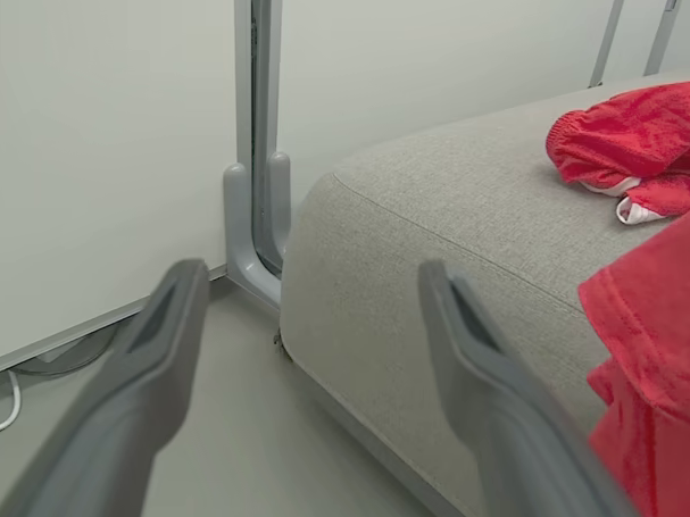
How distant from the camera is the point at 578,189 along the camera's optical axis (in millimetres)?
466

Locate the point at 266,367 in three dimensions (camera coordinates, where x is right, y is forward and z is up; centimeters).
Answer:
(-10.8, 76.9, -15.1)

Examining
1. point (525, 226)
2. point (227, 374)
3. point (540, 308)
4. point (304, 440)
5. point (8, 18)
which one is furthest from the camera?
point (227, 374)

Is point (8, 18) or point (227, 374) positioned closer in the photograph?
point (8, 18)

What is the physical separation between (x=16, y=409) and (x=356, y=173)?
0.515 metres

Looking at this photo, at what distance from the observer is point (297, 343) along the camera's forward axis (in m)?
0.605

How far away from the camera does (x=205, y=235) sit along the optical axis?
30.88 inches

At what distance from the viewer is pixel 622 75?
135.7cm

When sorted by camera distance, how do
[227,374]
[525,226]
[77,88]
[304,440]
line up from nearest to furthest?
[525,226]
[77,88]
[304,440]
[227,374]

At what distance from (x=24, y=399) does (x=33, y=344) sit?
0.266 feet

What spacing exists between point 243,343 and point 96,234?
0.864 feet

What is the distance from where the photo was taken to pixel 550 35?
119.3 cm

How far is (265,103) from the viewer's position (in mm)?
758

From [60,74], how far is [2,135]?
0.280 feet

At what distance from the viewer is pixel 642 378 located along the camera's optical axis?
0.191m

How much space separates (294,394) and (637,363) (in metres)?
0.581

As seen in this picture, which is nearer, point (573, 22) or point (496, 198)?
point (496, 198)

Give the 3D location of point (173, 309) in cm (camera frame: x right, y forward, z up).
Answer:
(-2.7, 8.7, -0.8)

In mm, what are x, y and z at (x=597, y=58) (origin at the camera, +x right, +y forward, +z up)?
(643, 1391, 509)

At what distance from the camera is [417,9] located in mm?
879

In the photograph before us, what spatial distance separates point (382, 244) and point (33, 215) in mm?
398

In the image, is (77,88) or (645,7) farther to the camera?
(645,7)

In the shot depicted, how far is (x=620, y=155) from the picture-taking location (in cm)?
43.3
